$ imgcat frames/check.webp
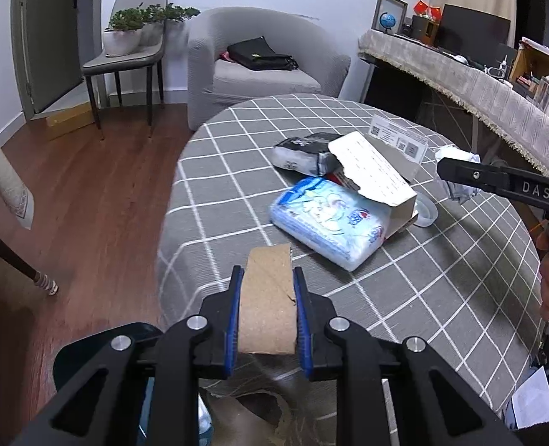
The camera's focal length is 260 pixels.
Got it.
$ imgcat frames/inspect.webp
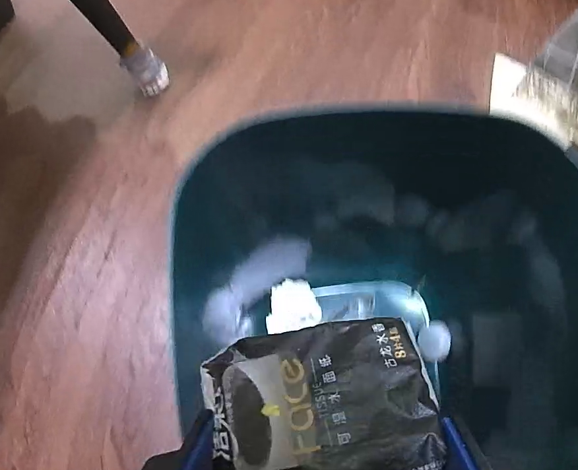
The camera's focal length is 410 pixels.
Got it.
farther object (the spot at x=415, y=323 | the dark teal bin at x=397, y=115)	the spot at x=415, y=323
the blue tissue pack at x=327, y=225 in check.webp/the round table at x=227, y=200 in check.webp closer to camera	the blue tissue pack
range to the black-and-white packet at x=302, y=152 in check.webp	204 mm
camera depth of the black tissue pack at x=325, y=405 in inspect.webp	100 mm
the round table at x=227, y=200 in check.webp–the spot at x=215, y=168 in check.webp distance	43 mm
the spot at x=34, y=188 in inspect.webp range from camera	525 mm
